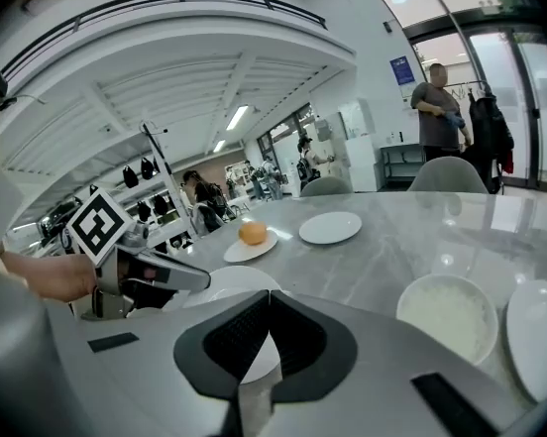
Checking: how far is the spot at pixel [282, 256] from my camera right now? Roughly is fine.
32 cm

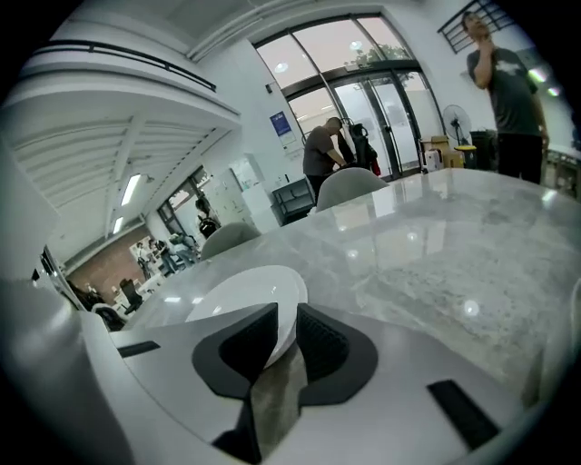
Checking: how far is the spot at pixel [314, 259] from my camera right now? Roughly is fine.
20 cm

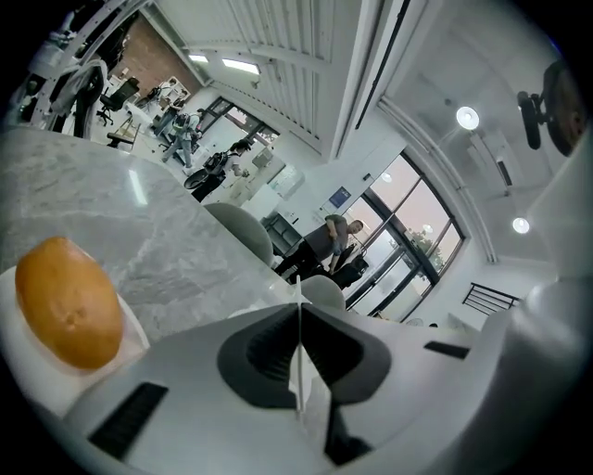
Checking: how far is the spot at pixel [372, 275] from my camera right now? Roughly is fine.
324 cm

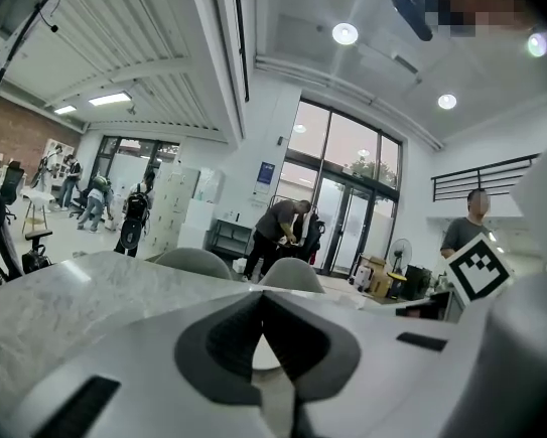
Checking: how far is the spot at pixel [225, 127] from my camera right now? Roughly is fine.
235 cm

